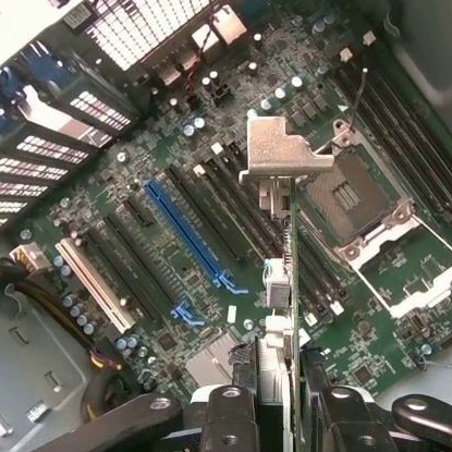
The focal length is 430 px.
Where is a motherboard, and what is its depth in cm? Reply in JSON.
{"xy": [158, 221], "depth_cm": 33.7}
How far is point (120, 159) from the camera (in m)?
0.334
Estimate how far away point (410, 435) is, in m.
0.099
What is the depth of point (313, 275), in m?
0.331
